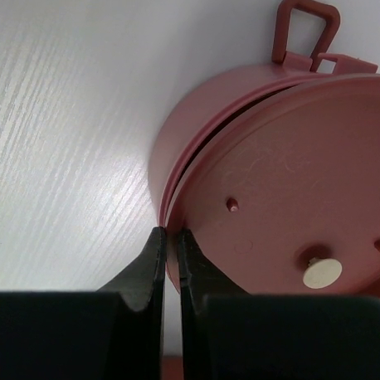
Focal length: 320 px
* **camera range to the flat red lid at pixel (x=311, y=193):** 5.8 inches
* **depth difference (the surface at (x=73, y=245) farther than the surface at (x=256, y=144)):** 3.8 inches
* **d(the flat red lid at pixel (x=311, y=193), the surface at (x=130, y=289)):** 3.9 inches
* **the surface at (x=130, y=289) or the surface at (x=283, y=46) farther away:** The surface at (x=283, y=46)
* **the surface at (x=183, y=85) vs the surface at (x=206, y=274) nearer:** The surface at (x=206, y=274)
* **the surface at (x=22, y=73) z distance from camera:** 6.9 inches
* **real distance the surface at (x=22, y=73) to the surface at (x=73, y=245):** 4.5 inches
